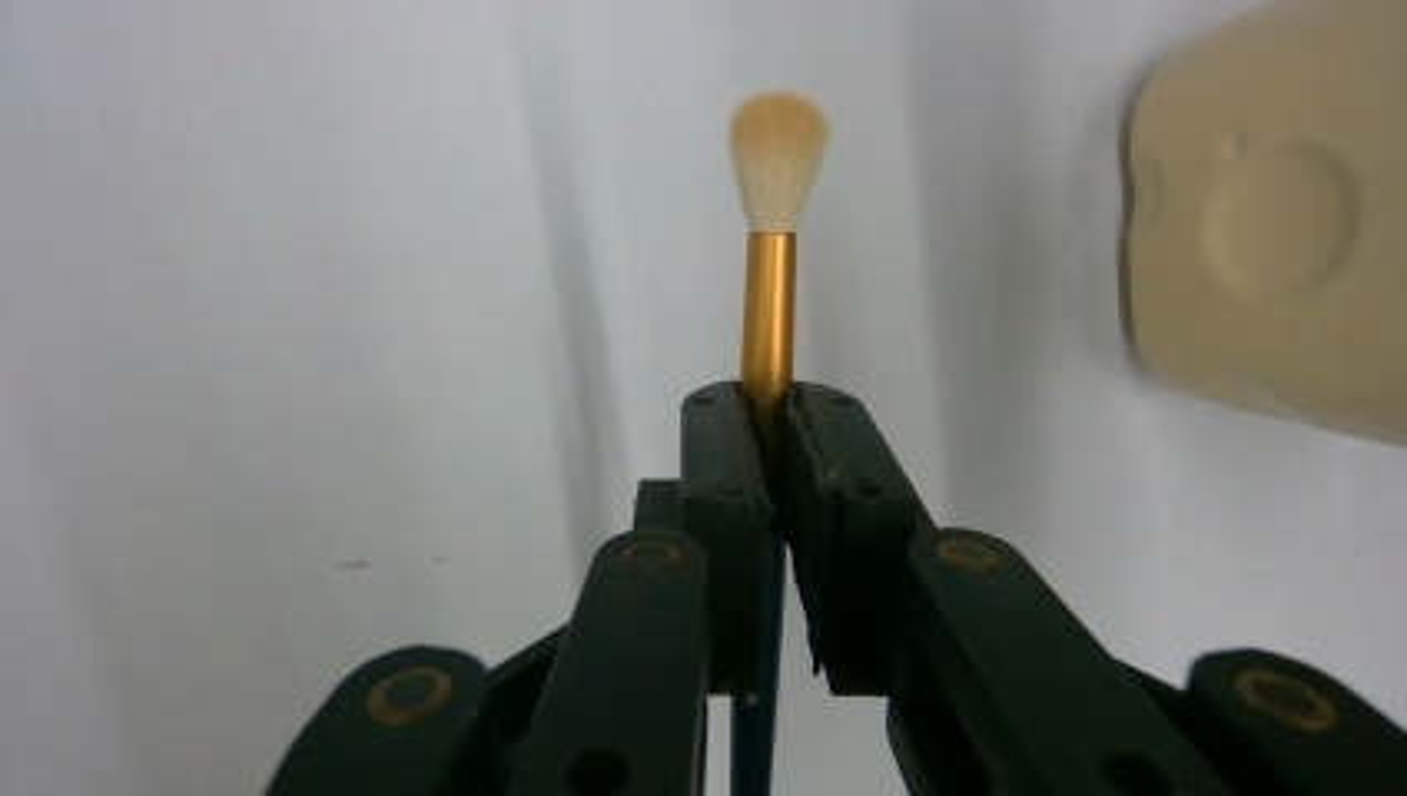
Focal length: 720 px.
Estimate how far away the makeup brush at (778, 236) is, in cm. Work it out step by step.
Actual size ≈ 4.2 cm
Endpoints: (778, 94), (778, 465)
Size in pixels = 465 - 94 = 371 px
Depth = focal length · actual size / size in pixels = 720 · 4.2 / 371 = 8.2 cm
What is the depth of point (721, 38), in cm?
15.3
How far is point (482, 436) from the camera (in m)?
0.161
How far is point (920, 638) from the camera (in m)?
0.065
